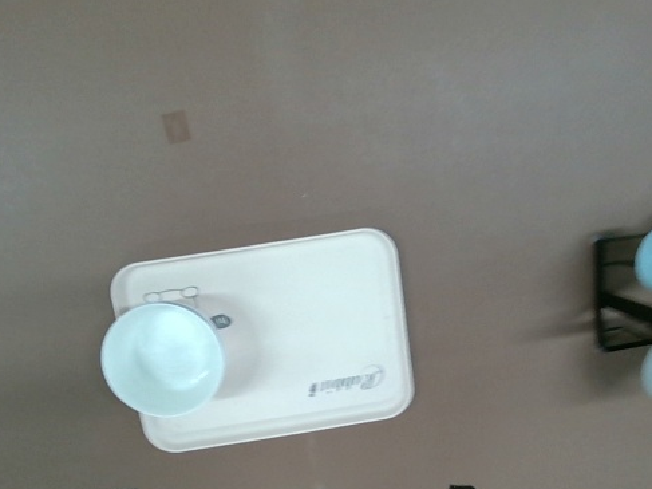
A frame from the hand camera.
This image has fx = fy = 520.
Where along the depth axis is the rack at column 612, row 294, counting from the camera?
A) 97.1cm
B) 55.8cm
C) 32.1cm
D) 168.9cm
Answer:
B)
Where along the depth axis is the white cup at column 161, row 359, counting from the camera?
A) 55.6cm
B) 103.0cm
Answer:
A)
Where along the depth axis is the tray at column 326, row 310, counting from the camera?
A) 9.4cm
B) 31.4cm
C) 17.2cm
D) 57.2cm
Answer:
D)
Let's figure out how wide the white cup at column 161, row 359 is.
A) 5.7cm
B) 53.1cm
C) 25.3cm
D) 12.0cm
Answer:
D)
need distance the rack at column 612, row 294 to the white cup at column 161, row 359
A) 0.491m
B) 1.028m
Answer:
A)
